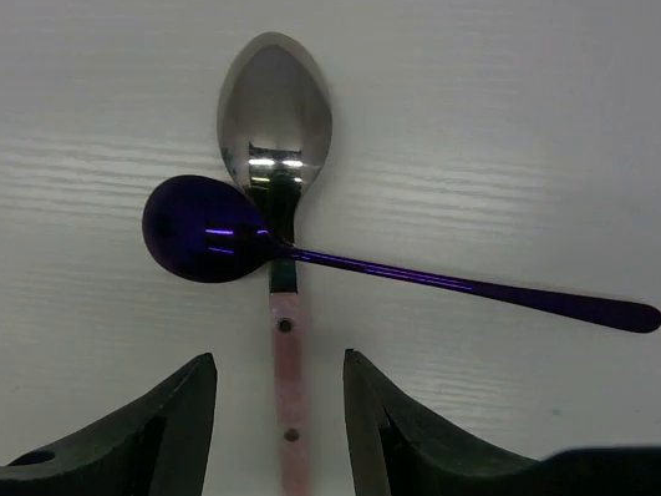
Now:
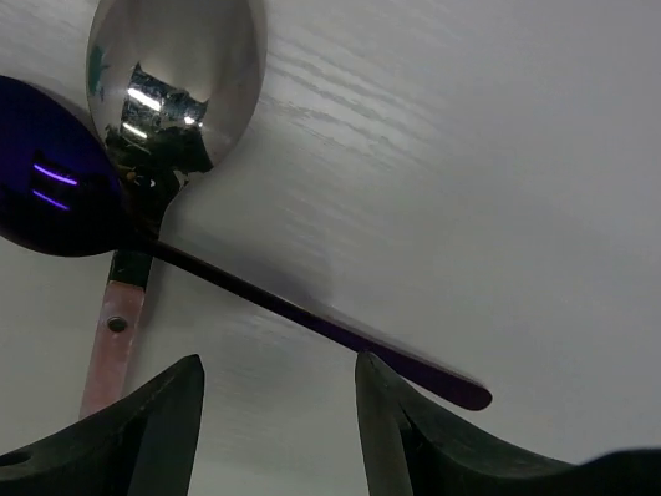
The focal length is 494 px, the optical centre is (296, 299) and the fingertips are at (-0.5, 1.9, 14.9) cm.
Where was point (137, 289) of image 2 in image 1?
[292, 293]
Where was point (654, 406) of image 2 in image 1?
out of view
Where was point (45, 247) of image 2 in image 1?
[222, 280]
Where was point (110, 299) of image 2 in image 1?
[274, 306]
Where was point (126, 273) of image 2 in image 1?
[280, 283]
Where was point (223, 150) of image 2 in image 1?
[320, 174]
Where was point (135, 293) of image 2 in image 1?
[291, 296]
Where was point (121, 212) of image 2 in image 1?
[266, 239]
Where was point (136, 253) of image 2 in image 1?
[282, 263]
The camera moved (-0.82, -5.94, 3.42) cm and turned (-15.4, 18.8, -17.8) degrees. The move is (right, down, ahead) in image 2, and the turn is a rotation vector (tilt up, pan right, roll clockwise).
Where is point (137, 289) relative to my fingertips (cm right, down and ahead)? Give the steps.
Same point in image 1: (292, 293)
Lens distortion: small
Corrected for the turn = (292, 293) rotated by (15.4, -18.8, 17.8) degrees = (146, 125)
Shift in y = 125 - 289 = -164 px
Pixels from centre = 125 - 299 = -174 px
Depth = (focal length * move down - pixels from centre * move ahead) / shift = (494 * (-5.94) - (-174) * 3.42) / (-164) = (-2934.36 - (-595.08)) / (-164) = -2339.28 / (-164) = 14.3 cm
Right of the camera = (x - centre x) * depth / focal length = (137 - 296) * 14.3 / 494 = -4.6 cm
Down from the camera = (y - centre y) * depth / focal length = (289 - 299) * 14.3 / 494 = -0.3 cm
Offset = (right, down, depth) - fingertips = (-4.6, -0.3, 14.3) - (-0.5, 1.9, 14.9) = (-4.1, -2.2, -0.6) cm
Would closing now pinch that exact spot? no
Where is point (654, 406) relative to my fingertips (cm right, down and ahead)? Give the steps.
Same point in image 1: out of view, so can't triangulate
Depth ≈ 23.2 cm
Right of the camera ≈ 17.1 cm
Down from the camera ≈ 5.1 cm
Offset = (right, down, depth) - fingertips = (17.1, 5.1, 23.2) - (-0.5, 1.9, 14.9) = (17.6, 3.2, 8.3) cm
Would closing now pinch that exact spot? no
